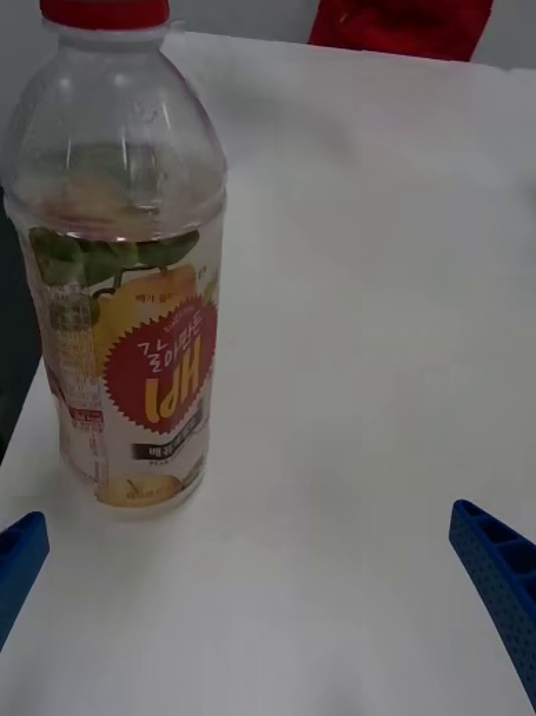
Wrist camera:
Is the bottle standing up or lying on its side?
Standing upright.
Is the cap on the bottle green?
No, it's red.
How far do you reckon the spot at (167,72) is from the bottle at (120,267)? (Unit: cm) Just the number.
5.6
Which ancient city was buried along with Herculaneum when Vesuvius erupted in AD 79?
Pompeii.
Distance of the bottle at (120,267) from the lens? (Unit: cm) Just the number.
15.3
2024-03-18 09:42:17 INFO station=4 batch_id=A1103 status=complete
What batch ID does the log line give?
The batch ID is A1103.
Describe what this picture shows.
A clear plastic drink bottle with a Korean label stands on a white table, with a red object at the far edge and two blue gripper fingers in the foreground.
